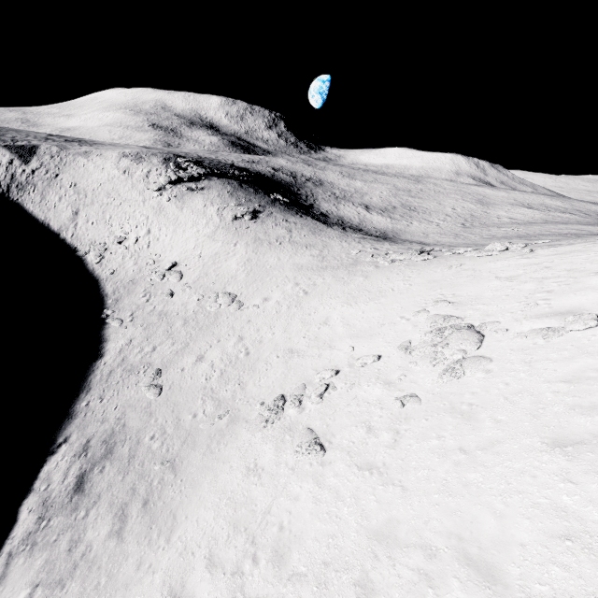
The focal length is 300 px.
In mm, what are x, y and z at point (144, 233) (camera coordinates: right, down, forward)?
(-20477, -8723, 39594)

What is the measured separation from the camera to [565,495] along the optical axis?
6.27 m

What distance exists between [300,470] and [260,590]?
142 inches

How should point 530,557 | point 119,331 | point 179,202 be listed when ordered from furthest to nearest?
point 179,202 → point 119,331 → point 530,557

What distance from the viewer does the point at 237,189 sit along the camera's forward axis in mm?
48750

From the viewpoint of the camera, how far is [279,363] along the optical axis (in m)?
18.7

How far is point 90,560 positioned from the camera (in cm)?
1042

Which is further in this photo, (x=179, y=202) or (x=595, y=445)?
(x=179, y=202)

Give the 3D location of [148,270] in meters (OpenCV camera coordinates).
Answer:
(-17.95, -3.39, 35.56)

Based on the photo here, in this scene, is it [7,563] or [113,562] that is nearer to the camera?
[113,562]

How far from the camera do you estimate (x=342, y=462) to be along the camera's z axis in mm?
10383

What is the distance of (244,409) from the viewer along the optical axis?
623 inches

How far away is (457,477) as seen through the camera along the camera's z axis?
26.0ft

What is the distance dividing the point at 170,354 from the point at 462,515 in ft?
70.7

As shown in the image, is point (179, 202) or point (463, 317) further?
point (179, 202)

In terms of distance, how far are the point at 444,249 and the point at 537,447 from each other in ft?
78.5

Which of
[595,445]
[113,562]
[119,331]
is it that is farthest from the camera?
[119,331]

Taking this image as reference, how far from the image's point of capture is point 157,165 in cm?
4769

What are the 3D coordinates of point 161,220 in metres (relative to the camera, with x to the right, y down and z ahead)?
(-18.94, -10.72, 41.09)

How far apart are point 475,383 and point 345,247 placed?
2638cm

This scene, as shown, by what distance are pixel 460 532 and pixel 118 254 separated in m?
41.6

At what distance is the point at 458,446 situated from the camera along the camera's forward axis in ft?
28.6

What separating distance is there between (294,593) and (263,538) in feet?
6.66
